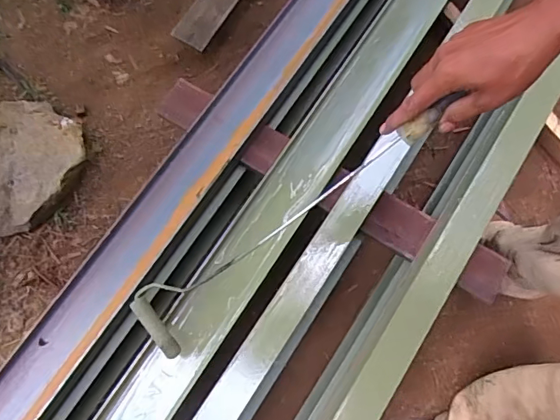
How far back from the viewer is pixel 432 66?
18.69 inches

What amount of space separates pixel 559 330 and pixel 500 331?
0.441ft

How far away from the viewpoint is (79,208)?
3.588ft

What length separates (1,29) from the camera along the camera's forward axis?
1.19 meters

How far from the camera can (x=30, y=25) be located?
1218 mm

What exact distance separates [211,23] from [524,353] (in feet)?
3.44

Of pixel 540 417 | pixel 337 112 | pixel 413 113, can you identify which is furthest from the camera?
pixel 337 112

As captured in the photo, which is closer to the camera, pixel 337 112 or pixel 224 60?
pixel 337 112

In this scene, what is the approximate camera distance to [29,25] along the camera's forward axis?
121.9 cm

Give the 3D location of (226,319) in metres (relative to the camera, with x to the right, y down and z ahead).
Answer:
(-0.088, 0.178, 0.765)

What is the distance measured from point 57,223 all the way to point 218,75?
54.0 cm

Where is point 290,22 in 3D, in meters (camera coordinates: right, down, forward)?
(0.021, -0.387, 0.978)

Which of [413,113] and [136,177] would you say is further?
[136,177]

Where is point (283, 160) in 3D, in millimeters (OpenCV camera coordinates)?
(6, -86, 832)

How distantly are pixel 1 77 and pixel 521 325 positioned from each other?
4.488 feet

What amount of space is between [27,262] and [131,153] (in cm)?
34.7

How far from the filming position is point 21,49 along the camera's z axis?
1.19 m

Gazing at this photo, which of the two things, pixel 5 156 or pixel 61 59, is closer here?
pixel 5 156

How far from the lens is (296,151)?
84.6 cm

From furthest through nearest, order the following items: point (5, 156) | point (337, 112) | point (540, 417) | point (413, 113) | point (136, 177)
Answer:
point (136, 177), point (5, 156), point (337, 112), point (540, 417), point (413, 113)

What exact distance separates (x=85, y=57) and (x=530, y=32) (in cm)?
110.6

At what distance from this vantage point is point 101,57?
1.22 meters

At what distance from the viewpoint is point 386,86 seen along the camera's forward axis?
0.93 metres
